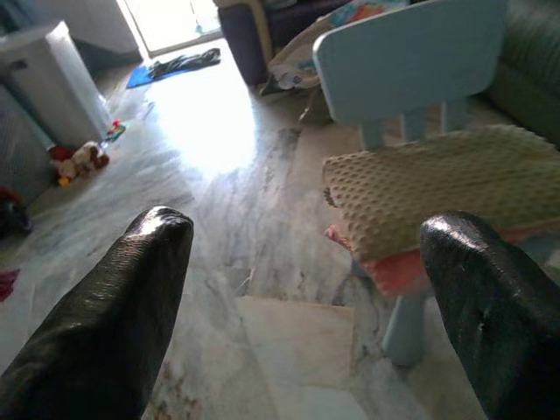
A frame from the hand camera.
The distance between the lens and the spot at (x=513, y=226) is 56.1cm.
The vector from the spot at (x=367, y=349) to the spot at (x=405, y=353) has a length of 9.3cm.
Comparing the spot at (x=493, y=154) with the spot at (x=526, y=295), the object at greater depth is the spot at (x=493, y=154).
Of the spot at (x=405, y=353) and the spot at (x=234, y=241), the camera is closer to the spot at (x=405, y=353).
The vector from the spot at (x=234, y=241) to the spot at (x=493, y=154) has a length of 79.7cm.
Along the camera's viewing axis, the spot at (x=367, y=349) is 86.0cm out.
